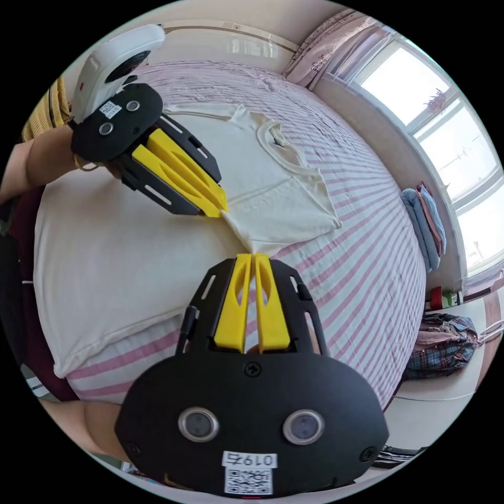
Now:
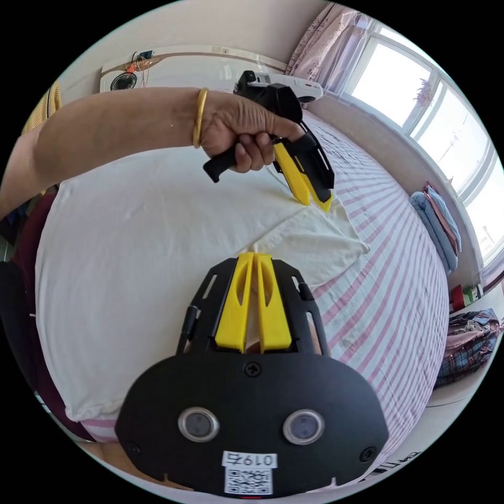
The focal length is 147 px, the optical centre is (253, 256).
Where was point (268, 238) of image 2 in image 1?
[250, 199]
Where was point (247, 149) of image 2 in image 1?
moved
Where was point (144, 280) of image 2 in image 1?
[142, 226]
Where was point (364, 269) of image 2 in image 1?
[336, 239]
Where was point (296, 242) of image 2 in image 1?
[274, 205]
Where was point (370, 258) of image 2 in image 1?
[343, 232]
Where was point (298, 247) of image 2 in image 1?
[276, 209]
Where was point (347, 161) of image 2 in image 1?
[341, 146]
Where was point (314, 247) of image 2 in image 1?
[290, 212]
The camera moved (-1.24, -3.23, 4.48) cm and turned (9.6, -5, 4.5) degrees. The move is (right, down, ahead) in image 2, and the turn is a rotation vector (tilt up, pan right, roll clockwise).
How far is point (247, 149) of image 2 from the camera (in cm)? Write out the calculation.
In image 1: it moved, so can't triangulate
Depth ≈ 16.7 cm
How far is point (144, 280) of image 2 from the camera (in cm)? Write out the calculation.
In image 1: (142, 226)
Lens distortion: too large to triangulate
Depth ≈ 16.7 cm
